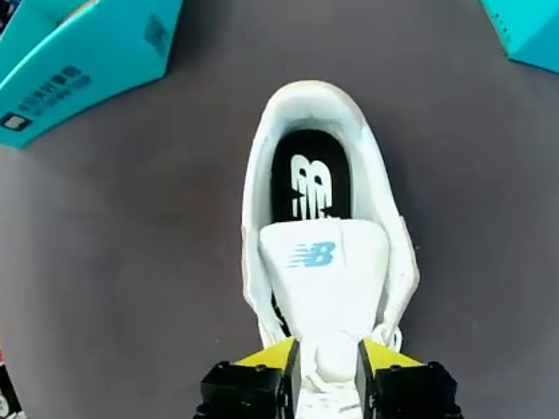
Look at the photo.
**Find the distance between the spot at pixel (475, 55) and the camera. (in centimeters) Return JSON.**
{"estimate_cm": 23.1}

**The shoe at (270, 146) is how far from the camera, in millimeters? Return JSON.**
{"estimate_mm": 166}

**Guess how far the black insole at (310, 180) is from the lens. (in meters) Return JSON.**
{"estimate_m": 0.173}

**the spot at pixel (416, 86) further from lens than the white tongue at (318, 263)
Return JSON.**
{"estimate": true}

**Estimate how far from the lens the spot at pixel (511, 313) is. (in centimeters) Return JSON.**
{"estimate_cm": 20.0}

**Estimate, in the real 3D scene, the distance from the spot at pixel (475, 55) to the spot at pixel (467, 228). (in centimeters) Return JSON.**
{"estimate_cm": 20.7}

